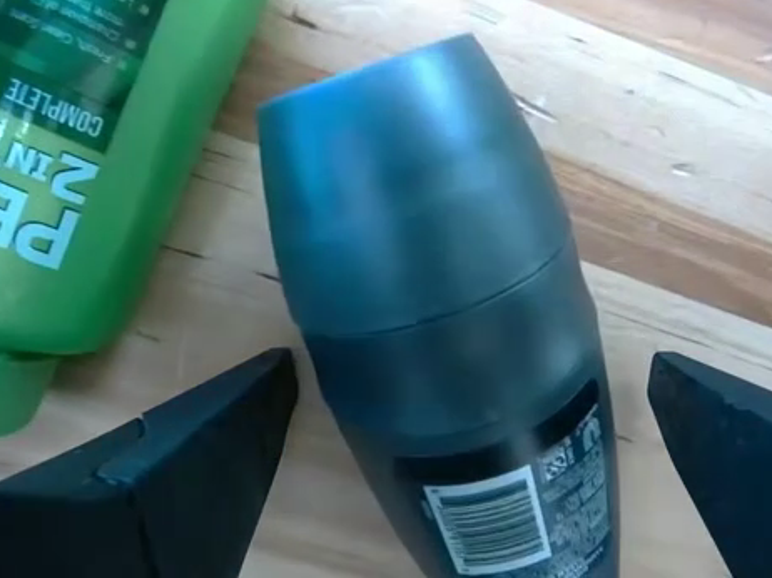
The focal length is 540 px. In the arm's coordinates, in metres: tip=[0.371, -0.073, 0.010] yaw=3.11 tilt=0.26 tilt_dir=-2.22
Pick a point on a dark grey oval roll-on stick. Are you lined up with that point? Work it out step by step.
Dark grey oval roll-on stick: pixel (436, 288)
Going straight down, the gripper lands at: (469, 377)
Gap right in the image ≈ -0.013 m
Gap up in the image ≈ 0.024 m
Image right, in the arm's axes = (cos(yaw), sin(yaw)) = (cos(3.11), sin(3.11)) = (-1.000, 0.032)
Image up, in the arm's axes = (-sin(yaw), cos(yaw)) = (-0.032, -1.000)
Move = gap right × image right + gap up × image up = -0.013 × (-1.000, 0.032) + 0.024 × (-0.032, -1.000) = (0.012, -0.024) m
Target = tip + move = (0.371, -0.073) + (0.012, -0.024) = (0.383, -0.097) m
Length of the move = √(0.012² + (-0.024)²) = 0.027 m
Lined up (within 0.02 m)? 0.027 ≥ 0.02, so no
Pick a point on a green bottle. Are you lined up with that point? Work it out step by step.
Green bottle: pixel (91, 60)
Going straight down, the gripper lands at: (469, 377)
Gap right in the image ≈ -0.062 m
Gap up in the image ≈ 0.056 m
Image right, in the arm's axes = (cos(yaw), sin(yaw)) = (cos(3.11), sin(3.11)) = (-1.000, 0.032)
Image up, in the arm's axes = (-sin(yaw), cos(yaw)) = (-0.032, -1.000)
Move = gap right × image right + gap up × image up = -0.062 × (-1.000, 0.032) + 0.056 × (-0.032, -1.000) = (0.060, -0.058) m
Target = tip + move = (0.371, -0.073) + (0.060, -0.058) = (0.431, -0.131) m
Length of the move = √(0.060² + (-0.058)²) = 0.083 m
Lined up (within 0.02 m)? 0.083 ≥ 0.02, so no
